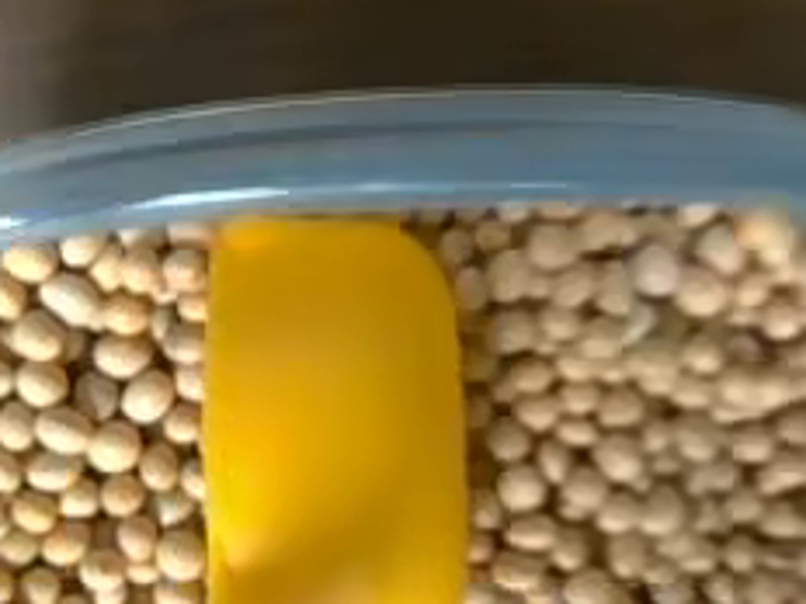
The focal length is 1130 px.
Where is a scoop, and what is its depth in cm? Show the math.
Position in the image: (331, 494)
Edge pixels: (207, 578), (464, 582)
Size in the image = √((464 - 207)² + (582 - 578)²) = 257 px
Actual size ≈ 3.3 cm
Distance from the camera = focal length × actual size / size in the image = 1130 × 3.3 / 257 = 14.5 cm
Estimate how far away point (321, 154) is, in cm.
13.1
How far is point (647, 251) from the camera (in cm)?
15.3
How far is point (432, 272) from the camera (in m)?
0.15
